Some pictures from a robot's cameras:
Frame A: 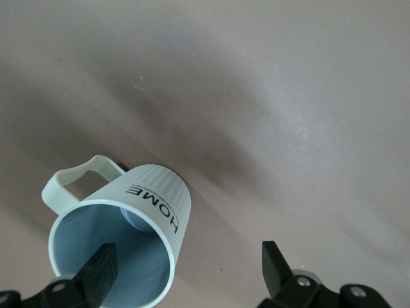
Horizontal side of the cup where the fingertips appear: right
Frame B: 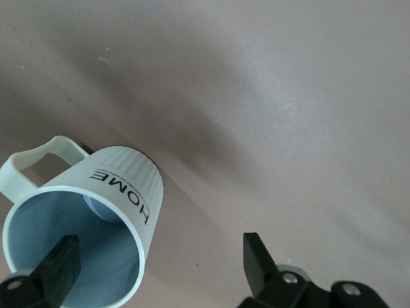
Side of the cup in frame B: left.
